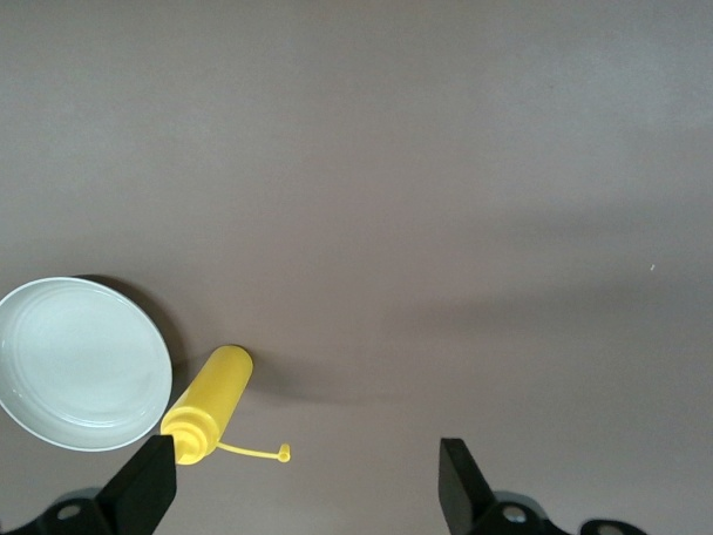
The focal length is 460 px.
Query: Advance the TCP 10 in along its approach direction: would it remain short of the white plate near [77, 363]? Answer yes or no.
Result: Yes.
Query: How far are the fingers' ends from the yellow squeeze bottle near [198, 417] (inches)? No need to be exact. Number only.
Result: 9
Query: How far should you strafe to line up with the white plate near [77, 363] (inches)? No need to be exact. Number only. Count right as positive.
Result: -11
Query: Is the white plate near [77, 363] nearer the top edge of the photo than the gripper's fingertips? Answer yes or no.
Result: Yes.
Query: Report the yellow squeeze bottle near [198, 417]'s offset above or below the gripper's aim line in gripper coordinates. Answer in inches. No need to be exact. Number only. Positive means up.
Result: -3
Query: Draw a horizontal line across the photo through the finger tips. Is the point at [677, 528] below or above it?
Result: Below.
